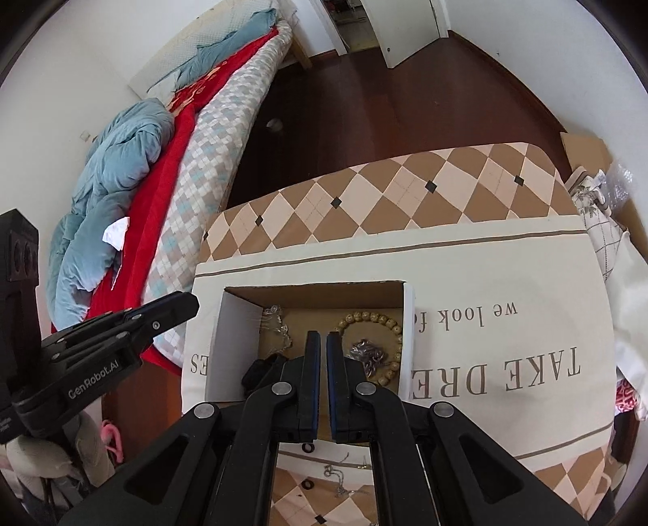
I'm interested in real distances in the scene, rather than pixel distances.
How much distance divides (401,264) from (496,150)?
0.706 ft

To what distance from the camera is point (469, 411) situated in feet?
0.57

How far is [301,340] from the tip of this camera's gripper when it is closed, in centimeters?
14.2

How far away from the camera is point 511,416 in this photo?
152 millimetres

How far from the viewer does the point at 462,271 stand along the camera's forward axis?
0.22 m

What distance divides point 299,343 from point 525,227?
28.5 cm

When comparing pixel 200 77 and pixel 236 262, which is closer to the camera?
pixel 236 262

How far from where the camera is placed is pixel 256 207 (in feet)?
1.21

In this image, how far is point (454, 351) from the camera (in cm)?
19.9

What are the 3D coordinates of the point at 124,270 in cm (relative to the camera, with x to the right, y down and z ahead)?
(-42.0, -1.0, 40.9)

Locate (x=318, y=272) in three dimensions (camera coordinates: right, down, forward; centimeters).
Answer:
(-0.5, -0.3, 28.6)

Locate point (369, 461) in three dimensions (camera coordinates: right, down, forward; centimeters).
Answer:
(4.6, 18.1, 19.0)

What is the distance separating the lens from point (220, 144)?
1.766 feet

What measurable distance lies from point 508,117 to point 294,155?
1.05 metres

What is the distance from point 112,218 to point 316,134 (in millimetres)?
978

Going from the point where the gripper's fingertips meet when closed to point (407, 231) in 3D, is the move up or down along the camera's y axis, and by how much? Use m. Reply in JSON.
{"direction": "up", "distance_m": 0.084}

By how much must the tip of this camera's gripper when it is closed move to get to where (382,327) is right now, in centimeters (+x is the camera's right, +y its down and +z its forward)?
(5.8, 1.4, 10.5)

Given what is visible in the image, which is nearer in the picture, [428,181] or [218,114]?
[428,181]

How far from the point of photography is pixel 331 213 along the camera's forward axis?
0.31m

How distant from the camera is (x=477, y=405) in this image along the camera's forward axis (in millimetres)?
172

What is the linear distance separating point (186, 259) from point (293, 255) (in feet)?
0.83

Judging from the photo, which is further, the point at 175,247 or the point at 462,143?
the point at 462,143

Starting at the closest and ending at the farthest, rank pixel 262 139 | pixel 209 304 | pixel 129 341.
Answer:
pixel 129 341
pixel 209 304
pixel 262 139

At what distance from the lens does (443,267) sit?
0.755 feet

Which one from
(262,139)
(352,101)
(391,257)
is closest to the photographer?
(391,257)

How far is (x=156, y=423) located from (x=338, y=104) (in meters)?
1.94

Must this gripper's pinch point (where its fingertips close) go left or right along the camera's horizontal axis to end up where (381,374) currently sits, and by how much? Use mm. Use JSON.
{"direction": "right", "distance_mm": 54}
